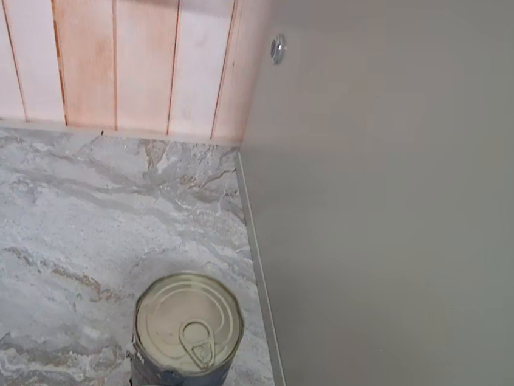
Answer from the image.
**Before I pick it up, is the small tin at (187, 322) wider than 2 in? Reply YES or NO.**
YES

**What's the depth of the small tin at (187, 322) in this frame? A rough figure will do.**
11 in or so.

